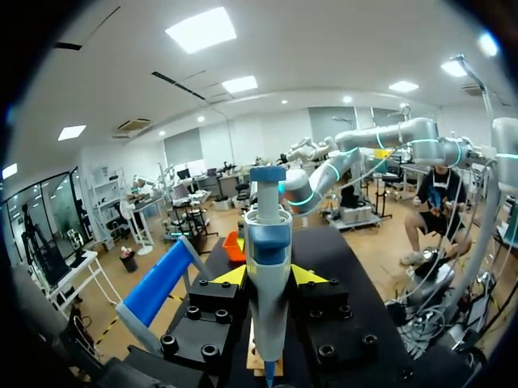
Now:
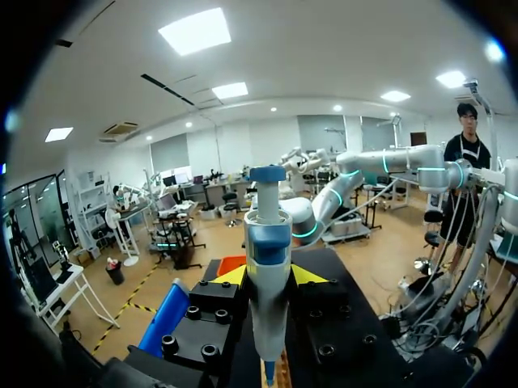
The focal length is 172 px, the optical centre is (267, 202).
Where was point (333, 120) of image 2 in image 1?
[344, 111]
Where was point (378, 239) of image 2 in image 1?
[388, 228]
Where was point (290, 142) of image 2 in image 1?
[301, 133]
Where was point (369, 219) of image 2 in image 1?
[379, 208]
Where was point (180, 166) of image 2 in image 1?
[194, 159]
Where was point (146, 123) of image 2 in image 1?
[158, 118]
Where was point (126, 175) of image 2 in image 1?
[140, 169]
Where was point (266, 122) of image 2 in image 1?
[277, 114]
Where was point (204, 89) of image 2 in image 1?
[214, 84]
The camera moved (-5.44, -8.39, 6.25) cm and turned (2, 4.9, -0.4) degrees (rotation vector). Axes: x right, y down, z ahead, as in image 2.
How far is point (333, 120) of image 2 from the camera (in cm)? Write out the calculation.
Match in image 1: (344, 111)
Lens distortion: too large to triangulate
Estimated depth ≈ 500.6 cm
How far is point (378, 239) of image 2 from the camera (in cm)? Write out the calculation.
Match in image 1: (388, 228)
Lens distortion: too large to triangulate
Estimated depth ≈ 213.0 cm
